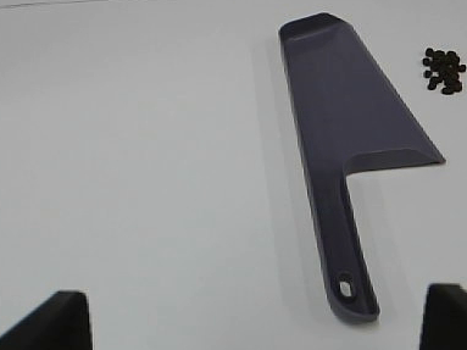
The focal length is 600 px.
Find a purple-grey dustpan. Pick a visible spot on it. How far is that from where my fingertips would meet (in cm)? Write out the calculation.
Where the fingertips would meet: at (252, 330), depth ≈ 12.1 cm
Purple-grey dustpan: at (346, 120), depth ≈ 51.7 cm
Forward = object depth − fingertip depth = 51.7 − 12.1 = 39.6 cm
Right of the fingertips ≈ 8.1 cm
Down from the fingertips ≈ -7.7 cm
Distance = √(forward² + right² + down²) = √(39.6² + 8.1² + (-7.7)²) = 41.1 cm
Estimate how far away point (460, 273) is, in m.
0.411
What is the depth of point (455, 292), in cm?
11.3
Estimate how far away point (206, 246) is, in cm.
43.8
